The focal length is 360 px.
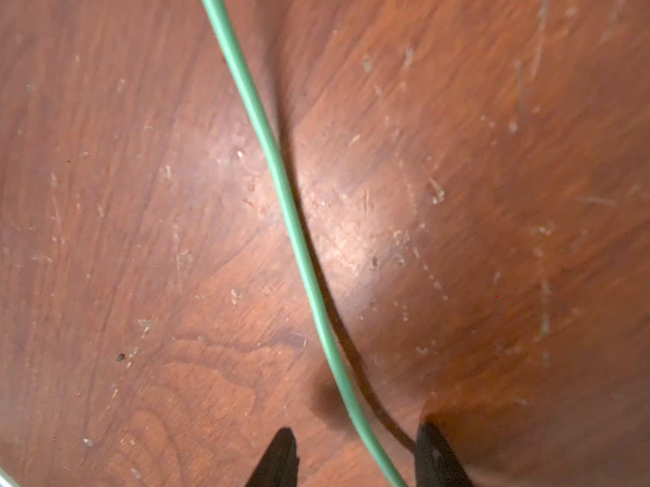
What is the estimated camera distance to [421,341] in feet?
0.277

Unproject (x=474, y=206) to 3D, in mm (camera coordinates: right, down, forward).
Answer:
(30, -7, 69)

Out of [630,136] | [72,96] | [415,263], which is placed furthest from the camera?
[72,96]

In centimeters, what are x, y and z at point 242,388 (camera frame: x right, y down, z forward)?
(-2.5, 4.2, 11.5)

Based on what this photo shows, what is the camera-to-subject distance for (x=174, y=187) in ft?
0.320

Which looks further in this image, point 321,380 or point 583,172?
point 321,380

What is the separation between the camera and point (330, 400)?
0.335 feet

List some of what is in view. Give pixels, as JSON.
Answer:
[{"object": "green cable", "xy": [287, 194]}]

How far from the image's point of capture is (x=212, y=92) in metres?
0.084

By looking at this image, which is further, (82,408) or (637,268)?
(82,408)

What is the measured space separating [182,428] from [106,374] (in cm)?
3.4

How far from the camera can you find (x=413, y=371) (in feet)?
0.290

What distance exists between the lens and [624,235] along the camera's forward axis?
61mm

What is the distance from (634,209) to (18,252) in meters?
0.177

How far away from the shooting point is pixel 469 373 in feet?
0.270

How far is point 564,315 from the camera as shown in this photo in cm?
6.9

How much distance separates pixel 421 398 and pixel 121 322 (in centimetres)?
9.9
